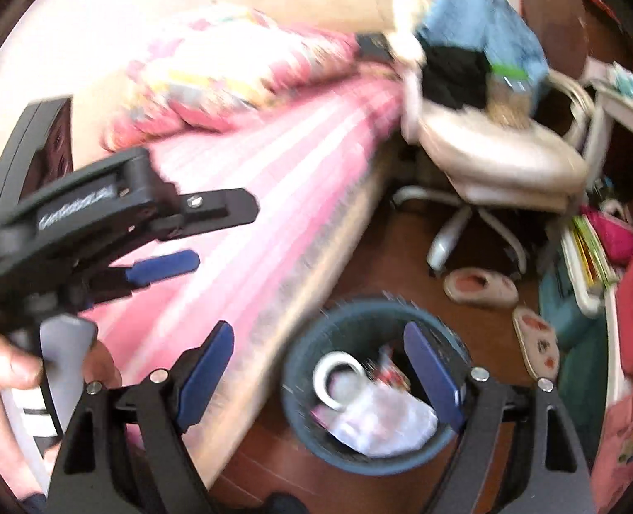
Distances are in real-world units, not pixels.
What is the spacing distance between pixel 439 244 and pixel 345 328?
0.470 meters

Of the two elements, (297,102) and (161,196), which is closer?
(161,196)

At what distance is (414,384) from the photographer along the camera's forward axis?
424mm

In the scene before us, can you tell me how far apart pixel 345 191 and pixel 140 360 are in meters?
0.518

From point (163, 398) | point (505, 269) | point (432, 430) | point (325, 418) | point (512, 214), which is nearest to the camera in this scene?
point (163, 398)

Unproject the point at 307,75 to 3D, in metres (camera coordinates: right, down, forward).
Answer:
(-0.029, -0.539, 0.621)

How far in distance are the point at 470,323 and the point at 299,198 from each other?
59.1cm

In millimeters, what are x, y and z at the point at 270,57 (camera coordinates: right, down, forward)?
(-112, -484, 473)

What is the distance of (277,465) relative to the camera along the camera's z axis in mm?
455

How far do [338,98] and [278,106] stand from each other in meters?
0.172

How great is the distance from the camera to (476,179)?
44.2 cm

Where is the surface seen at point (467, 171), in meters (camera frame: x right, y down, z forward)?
(0.306, -0.175, 0.434)

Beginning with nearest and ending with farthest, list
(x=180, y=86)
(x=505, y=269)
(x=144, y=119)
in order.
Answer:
1. (x=180, y=86)
2. (x=144, y=119)
3. (x=505, y=269)

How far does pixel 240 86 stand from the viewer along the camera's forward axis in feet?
1.503

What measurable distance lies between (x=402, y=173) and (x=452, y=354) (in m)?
1.230

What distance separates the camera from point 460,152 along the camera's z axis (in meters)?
0.415

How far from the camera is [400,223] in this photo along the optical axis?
94.2 centimetres

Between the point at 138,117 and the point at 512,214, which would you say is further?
the point at 512,214

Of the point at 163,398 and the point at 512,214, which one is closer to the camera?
the point at 163,398

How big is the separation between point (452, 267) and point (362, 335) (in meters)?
0.507

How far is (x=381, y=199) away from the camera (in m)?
1.064

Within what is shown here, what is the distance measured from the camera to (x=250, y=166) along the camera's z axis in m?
0.396

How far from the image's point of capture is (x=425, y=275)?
2.512 ft
